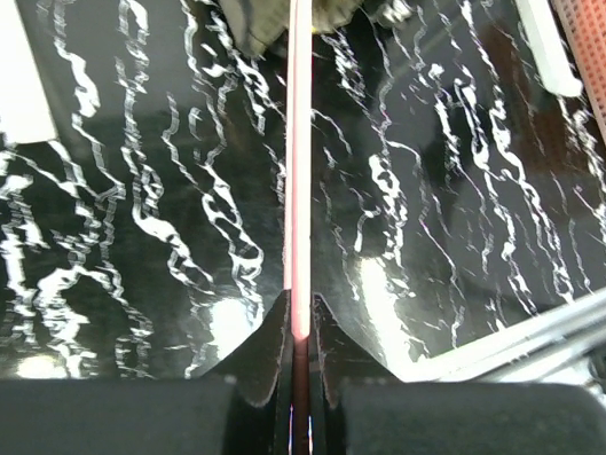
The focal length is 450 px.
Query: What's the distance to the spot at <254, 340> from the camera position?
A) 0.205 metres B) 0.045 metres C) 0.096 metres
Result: C) 0.096 metres
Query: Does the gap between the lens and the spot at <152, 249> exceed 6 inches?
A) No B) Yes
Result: B) Yes
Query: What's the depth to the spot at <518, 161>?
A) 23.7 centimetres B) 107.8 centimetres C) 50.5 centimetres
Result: C) 50.5 centimetres
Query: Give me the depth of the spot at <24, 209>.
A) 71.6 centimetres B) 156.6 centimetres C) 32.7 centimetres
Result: C) 32.7 centimetres
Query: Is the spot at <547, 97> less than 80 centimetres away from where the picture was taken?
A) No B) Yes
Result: B) Yes
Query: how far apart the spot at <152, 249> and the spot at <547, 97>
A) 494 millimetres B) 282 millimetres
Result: A) 494 millimetres
